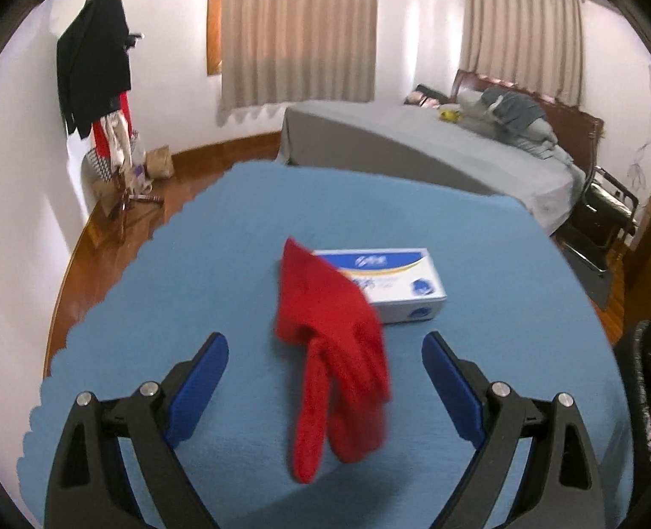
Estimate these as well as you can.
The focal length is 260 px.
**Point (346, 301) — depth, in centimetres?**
around 17.5 centimetres

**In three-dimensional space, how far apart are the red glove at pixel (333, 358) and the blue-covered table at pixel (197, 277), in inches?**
around 6.7 inches

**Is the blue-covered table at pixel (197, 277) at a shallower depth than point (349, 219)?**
yes

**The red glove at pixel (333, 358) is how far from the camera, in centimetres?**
around 15.1 centimetres

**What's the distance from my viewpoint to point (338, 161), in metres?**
around 1.379 metres

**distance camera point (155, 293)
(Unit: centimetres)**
around 22.6 centimetres

